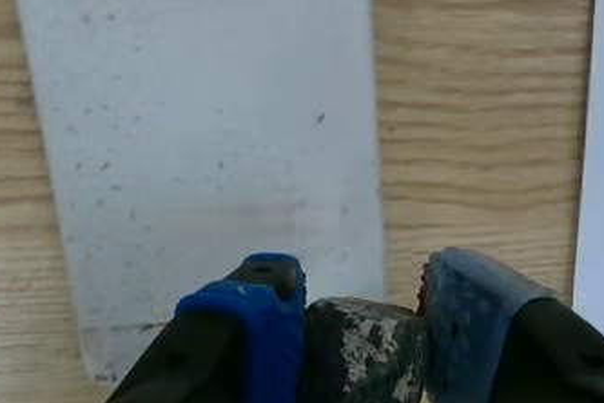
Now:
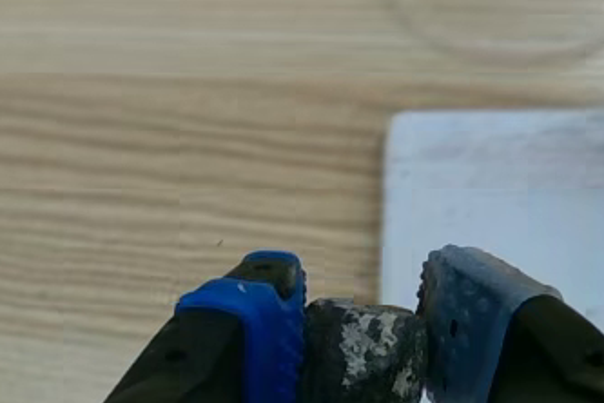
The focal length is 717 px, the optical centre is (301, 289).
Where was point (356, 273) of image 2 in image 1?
[15, 100]
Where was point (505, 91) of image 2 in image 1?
out of view
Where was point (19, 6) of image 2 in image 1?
out of view
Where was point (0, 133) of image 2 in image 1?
out of view
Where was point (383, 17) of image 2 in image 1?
out of view
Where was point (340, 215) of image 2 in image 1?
out of view
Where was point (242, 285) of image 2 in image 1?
on the gripper
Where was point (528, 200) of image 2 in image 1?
out of view
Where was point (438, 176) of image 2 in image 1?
out of view
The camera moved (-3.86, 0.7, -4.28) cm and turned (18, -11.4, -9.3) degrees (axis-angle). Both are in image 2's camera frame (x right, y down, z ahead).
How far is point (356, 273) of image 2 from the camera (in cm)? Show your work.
Match in image 1: (15, 100)
Lens distortion: small
With the camera's turn undone = (15, 100) rotated by (-18, 11.4, 9.3) degrees = (191, 304)
Shift in x = 191 - 356 = -165 px
Pixels from centre = 191 - 301 = -110 px
Depth = (focal length * move right - pixels from centre * move ahead) / shift = (717 * (-3.86) - (-110) * (-4.28)) / (-165) = (-2767.62 - 470.8) / (-165) = -3238.42 / (-165) = 19.6 cm
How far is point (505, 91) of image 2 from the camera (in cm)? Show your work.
Match in image 1: out of view, so can't triangulate
Depth ≈ 18.5 cm
